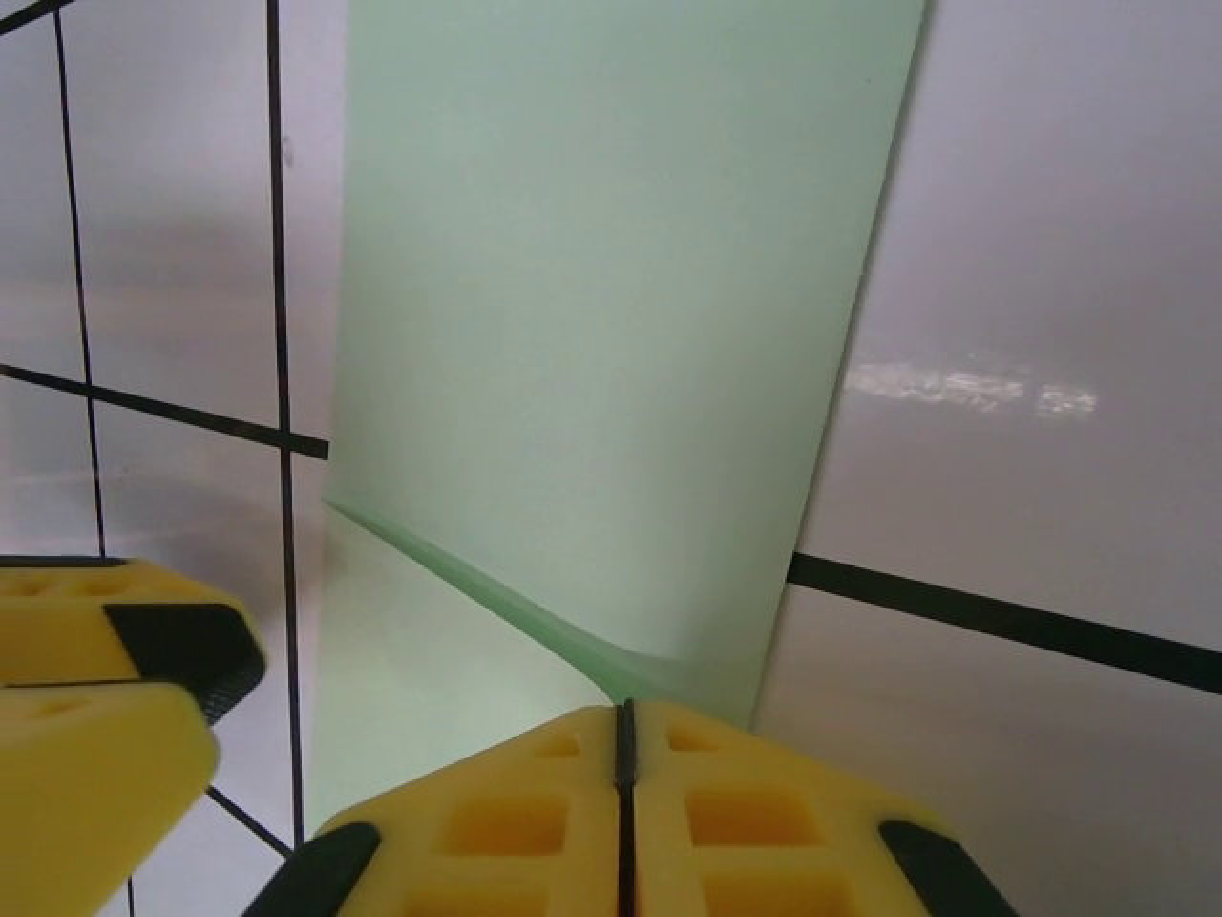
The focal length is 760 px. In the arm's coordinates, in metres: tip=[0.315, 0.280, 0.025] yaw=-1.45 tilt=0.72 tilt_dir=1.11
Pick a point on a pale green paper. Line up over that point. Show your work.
Pale green paper: pixel (613, 201)
Going straight down, the gripper lands at: (686, 706)
Gap right in the picture ~ -0.009 m
Gap up in the picture ~ 0.069 m
Picture right, in the arm's axes = (cos(yaw), sin(yaw)) = (cos(-1.45), sin(-1.45)) = (0.121, -0.993)
Picture up, in the arm's axes = (-sin(yaw), cos(yaw)) = (0.993, 0.121)
Move = gap right * picture right + gap up * picture up = -0.009 * (0.121, -0.993) + 0.069 * (0.993, 0.121) = (0.067, 0.017) m
Goal = tip + move = (0.315, 0.280) + (0.067, 0.017) = (0.382, 0.297) m
Distance to move = sqrt(0.067**2 + 0.017**2) = 0.069 m
Lined up before moving (within 0.02 m)? 0.069 >= 0.02, so no
